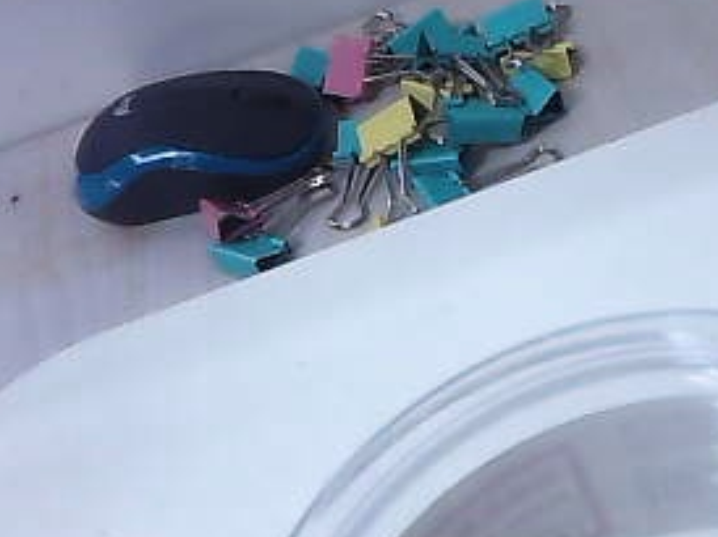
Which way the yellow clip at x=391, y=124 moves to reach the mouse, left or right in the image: left.
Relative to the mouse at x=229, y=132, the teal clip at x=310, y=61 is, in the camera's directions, 2.0 cm to the right, 3.4 cm up and 5.4 cm forward.
